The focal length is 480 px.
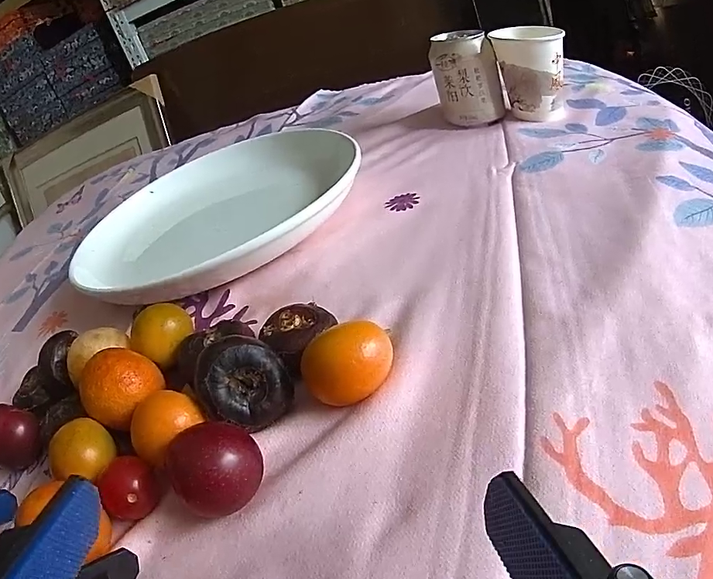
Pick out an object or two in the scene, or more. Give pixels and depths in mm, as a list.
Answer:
- drink can [462,77]: 409 mm
- plate [213,211]: 421 mm
- red plum [213,469]: 161 mm
- paper cup [529,73]: 382 mm

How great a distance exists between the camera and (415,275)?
273mm

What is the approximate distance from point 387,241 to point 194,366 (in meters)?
0.153

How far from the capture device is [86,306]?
0.353 metres

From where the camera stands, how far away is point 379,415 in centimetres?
19.7

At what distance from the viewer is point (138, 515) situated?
171mm

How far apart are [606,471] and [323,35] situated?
119.7cm

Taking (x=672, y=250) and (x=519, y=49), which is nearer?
(x=672, y=250)

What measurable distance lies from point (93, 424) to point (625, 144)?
1.340ft

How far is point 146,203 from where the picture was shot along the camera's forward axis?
448 millimetres

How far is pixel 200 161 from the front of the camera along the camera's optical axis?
1.552 ft

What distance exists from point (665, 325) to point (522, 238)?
0.345ft

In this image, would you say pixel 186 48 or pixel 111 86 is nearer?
pixel 186 48

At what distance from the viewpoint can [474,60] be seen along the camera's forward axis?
1.310 feet

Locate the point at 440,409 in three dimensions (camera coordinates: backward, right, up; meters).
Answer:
(-0.194, 0.036, -0.050)

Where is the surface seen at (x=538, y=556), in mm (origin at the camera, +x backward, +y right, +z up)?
(-79, 38, -51)

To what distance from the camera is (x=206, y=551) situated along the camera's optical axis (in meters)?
0.162

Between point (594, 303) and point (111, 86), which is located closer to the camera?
point (594, 303)
